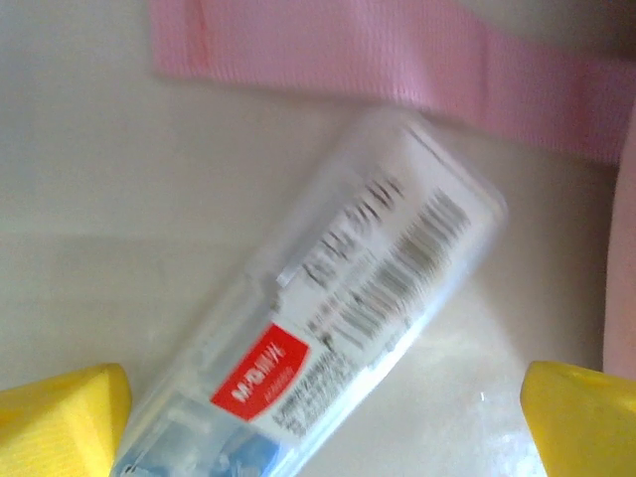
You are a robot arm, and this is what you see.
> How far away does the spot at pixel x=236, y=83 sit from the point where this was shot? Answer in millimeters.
89 mm
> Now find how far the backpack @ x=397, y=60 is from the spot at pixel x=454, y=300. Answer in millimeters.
68 mm
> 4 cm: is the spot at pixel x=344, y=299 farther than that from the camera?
yes
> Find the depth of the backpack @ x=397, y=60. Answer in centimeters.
9.4 cm
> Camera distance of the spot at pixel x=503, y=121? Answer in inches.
4.0 in
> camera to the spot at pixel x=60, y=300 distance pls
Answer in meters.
0.094 m
